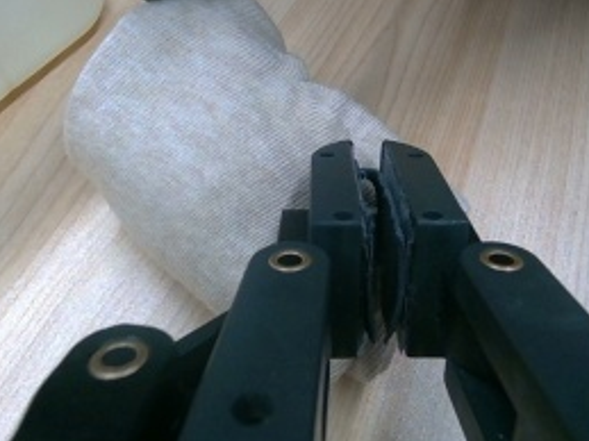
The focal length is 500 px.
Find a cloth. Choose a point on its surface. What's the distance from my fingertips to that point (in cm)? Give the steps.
Where the fingertips would meet: pixel (376, 202), depth ≈ 11.2 cm
Cloth: pixel (198, 119), depth ≈ 10.1 cm
Forward = object depth - fingertip depth = 10.1 - 11.2 = -1.1 cm
Right of the fingertips ≈ -3.7 cm
Down from the fingertips ≈ -1.7 cm
Distance = sqrt(forward^2 + right^2 + down^2) = sqrt((-1.1)^2 + (-3.7)^2 + (-1.7)^2) = 4.2 cm
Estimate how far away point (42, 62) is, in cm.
15.5
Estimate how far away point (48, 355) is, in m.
0.11
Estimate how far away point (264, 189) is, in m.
0.10
